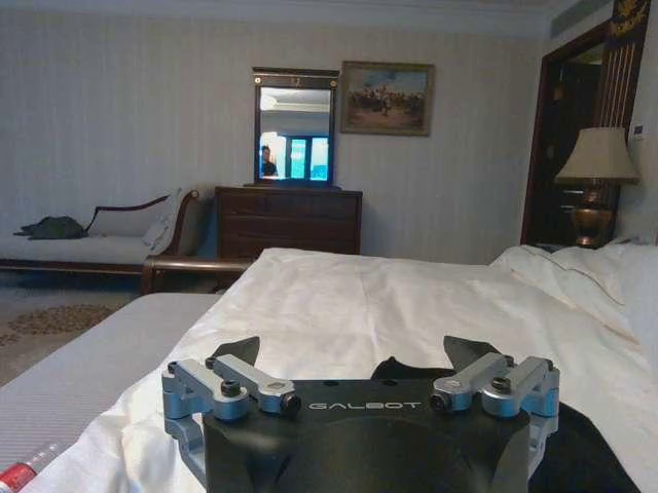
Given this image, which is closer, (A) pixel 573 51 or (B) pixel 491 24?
(A) pixel 573 51

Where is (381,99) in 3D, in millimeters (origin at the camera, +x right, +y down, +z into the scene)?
(446, -1339, 3529)

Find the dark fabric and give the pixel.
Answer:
[590, 452]

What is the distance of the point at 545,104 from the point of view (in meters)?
3.44

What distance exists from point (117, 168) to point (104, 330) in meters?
2.75

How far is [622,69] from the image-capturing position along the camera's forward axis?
8.276 ft

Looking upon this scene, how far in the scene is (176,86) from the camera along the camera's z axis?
3.48m

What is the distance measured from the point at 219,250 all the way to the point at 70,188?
1.58 meters

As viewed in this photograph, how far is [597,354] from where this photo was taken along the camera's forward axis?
790 millimetres

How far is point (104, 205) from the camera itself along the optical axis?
3.63 metres

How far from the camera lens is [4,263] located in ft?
9.80

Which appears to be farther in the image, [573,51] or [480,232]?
[480,232]

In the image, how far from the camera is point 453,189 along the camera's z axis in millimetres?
3684

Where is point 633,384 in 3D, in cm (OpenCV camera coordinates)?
(52.2, 22.9, 69.3)

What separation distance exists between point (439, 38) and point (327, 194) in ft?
5.61

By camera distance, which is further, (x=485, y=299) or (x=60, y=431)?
(x=485, y=299)

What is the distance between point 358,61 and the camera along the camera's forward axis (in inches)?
136.69

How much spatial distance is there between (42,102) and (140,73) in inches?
35.09
